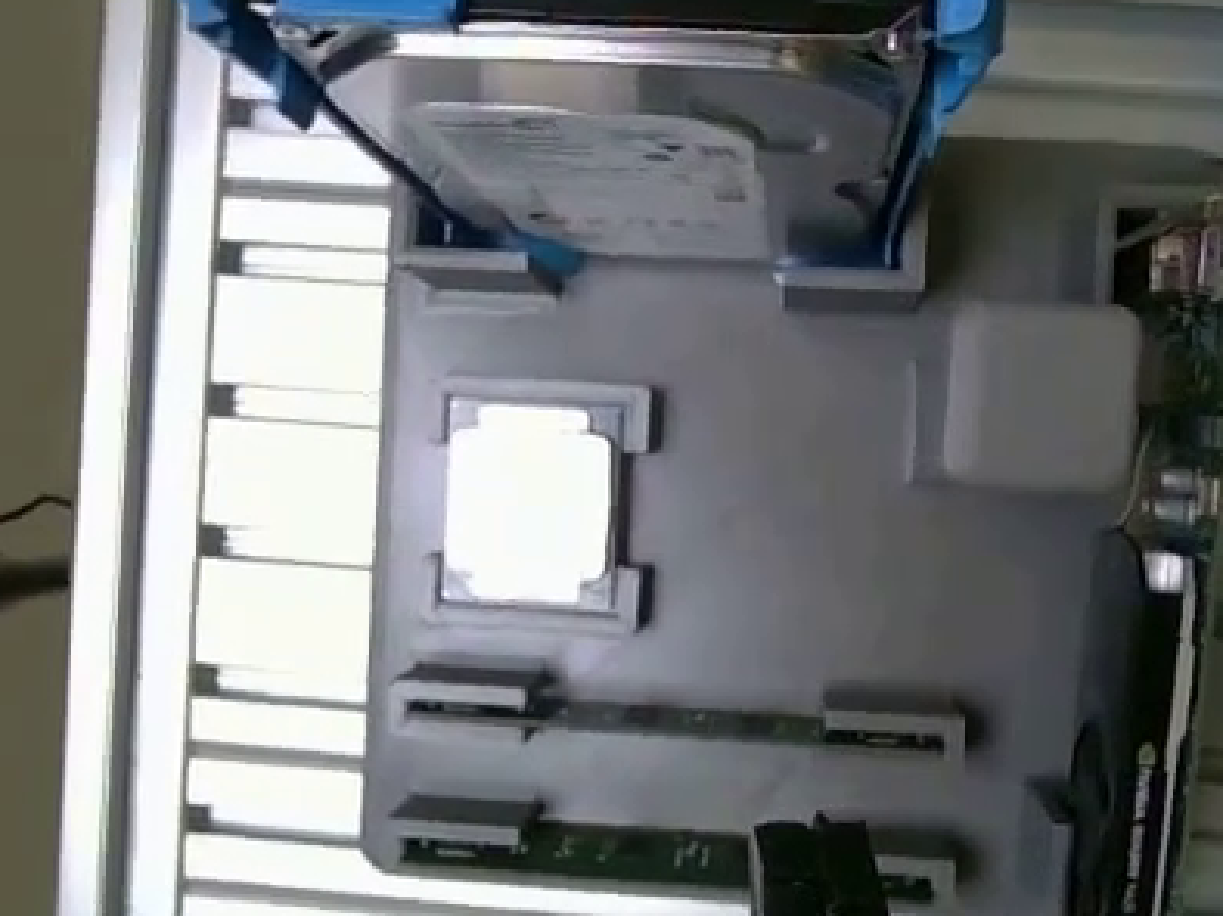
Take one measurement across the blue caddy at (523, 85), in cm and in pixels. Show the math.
Real span ≈ 11.2 cm
Edge pixels: (256, 71), (954, 109)
Span in pixels = √((954 − 256)² + (109 − 71)²) = 699 px
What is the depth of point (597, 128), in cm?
21.0
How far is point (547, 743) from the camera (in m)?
0.329
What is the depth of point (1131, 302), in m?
0.280
